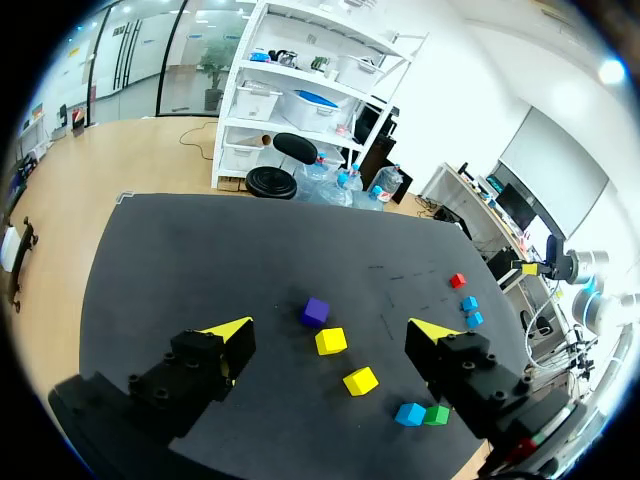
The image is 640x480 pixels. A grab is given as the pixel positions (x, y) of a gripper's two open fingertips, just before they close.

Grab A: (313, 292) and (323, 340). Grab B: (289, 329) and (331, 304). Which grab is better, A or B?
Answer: B

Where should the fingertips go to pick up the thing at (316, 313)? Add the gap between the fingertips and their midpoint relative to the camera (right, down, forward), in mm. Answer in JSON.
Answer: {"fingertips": [[295, 308], [328, 323]], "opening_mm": 53, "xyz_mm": [-25, 102, 289]}

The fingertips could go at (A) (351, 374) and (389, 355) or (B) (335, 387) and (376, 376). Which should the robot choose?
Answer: B

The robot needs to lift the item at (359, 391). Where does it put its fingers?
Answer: [[335, 394], [377, 371]]

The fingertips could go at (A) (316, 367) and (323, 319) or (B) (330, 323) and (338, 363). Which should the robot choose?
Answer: B

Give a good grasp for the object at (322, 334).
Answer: [[324, 366], [331, 323]]

